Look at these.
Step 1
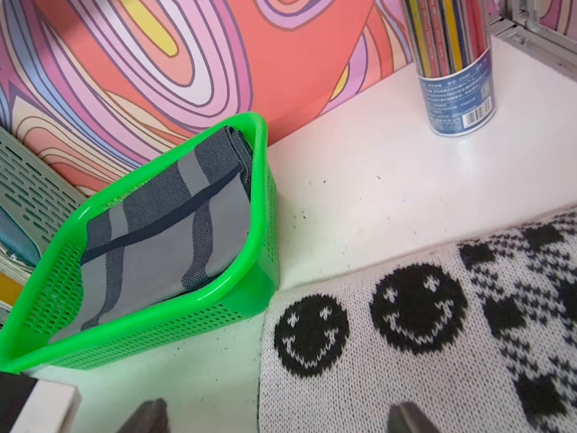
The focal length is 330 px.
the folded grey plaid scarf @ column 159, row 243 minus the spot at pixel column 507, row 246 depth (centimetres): 21.1
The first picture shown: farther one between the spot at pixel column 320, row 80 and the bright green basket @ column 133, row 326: spot at pixel column 320, row 80
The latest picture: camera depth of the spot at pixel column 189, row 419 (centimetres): 31.4
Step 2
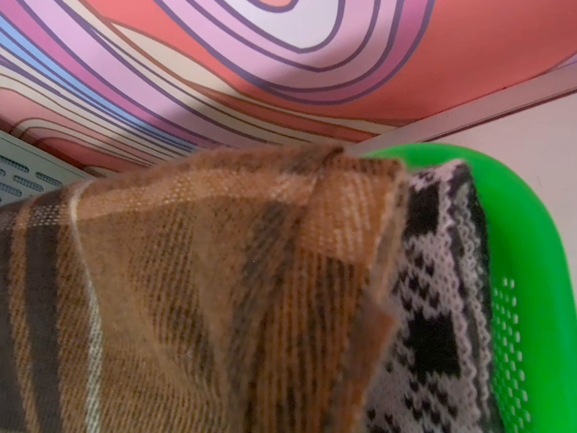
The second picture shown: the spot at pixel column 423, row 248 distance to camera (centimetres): 11.5
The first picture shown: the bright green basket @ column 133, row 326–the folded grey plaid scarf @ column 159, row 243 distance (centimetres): 16.2
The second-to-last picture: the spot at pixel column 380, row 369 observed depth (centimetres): 21.7
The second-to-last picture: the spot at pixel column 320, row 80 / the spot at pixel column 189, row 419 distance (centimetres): 47.3
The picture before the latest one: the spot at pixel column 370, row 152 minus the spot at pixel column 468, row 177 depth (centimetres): 9.2
